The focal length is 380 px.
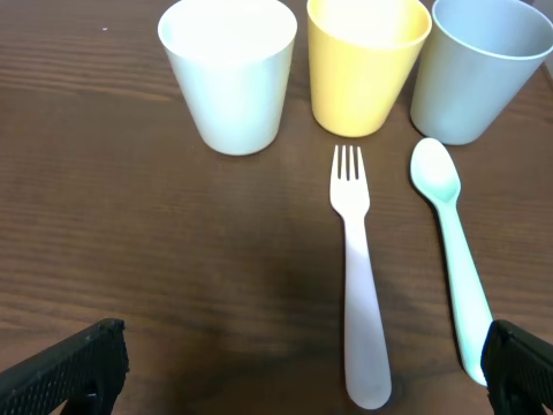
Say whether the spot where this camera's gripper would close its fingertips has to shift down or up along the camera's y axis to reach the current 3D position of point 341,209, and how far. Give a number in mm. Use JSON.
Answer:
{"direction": "up", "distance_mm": 33}

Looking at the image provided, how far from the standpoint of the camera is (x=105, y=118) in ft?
0.946

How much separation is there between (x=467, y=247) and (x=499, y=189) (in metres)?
0.065

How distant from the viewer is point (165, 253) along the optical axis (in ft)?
0.737

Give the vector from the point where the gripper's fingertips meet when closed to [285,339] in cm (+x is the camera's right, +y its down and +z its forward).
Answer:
(0.0, 3.5, 10.1)

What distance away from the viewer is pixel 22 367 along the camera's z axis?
0.072 meters

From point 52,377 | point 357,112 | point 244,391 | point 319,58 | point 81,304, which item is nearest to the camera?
point 52,377

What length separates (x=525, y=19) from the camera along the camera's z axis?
233 millimetres

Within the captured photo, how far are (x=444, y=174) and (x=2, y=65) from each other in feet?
1.186

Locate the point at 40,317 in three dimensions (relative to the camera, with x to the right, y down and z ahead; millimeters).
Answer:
(-123, 58, 203)

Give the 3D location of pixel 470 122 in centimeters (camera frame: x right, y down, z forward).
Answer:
(13.6, -5.9, 25.2)

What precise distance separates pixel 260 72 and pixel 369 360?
6.35 inches

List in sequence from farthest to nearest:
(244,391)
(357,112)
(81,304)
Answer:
(357,112) > (81,304) > (244,391)

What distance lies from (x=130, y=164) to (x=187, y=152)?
39 mm

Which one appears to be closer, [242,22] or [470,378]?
[470,378]

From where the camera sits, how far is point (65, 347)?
80 millimetres

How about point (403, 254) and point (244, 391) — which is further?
point (403, 254)

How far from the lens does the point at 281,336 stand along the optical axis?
19.7 cm

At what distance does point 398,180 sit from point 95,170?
0.680 feet

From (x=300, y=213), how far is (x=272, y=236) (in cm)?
2.4

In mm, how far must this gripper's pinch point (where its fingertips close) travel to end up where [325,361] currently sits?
107

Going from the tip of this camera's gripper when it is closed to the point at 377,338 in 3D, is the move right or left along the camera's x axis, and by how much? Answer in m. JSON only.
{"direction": "right", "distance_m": 0.048}

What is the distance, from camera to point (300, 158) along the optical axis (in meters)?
0.268

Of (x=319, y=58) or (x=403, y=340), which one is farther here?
(x=319, y=58)

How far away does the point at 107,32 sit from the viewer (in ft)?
1.152

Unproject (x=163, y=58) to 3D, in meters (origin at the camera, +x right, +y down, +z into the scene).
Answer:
(-0.098, -0.130, 0.332)

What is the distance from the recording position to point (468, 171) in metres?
0.262
